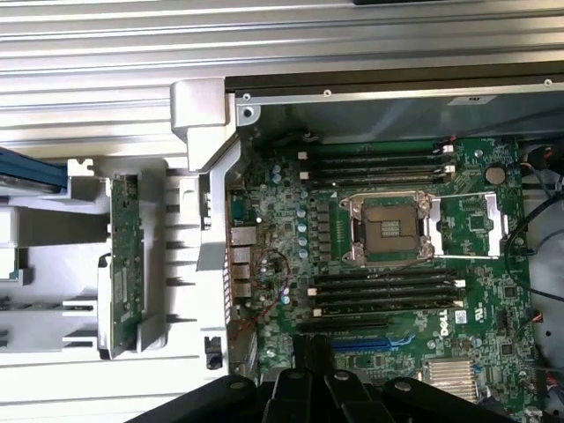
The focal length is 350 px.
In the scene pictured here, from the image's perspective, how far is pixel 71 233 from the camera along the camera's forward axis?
0.306 m

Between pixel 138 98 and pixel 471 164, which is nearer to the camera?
pixel 471 164

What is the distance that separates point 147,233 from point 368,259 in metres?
0.237

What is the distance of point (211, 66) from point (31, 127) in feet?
0.703

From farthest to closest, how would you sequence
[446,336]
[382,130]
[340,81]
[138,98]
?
[138,98] → [446,336] → [382,130] → [340,81]

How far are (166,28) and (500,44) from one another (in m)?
0.379

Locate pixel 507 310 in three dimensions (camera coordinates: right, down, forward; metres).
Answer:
(0.232, 0.098, 0.353)

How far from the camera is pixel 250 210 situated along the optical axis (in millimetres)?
361

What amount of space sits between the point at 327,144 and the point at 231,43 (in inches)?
6.37

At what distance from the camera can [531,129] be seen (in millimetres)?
336

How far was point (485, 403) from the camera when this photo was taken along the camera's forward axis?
1.107 ft

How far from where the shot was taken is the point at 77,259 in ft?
1.217

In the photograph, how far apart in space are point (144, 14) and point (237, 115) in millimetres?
275

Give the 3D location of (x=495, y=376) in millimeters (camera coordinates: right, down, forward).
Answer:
(220, 165, 351)

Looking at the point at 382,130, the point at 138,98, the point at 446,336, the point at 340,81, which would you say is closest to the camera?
the point at 340,81

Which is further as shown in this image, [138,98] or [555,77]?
[138,98]

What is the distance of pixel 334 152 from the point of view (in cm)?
36.1

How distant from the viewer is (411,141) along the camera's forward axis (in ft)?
1.178

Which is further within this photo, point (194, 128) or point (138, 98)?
point (138, 98)

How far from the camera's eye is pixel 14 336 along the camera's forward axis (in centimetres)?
36.4

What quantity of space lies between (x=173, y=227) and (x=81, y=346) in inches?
5.82

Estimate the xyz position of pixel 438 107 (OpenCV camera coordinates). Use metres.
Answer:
(0.120, -0.082, 0.262)

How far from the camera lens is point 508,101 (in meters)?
0.249
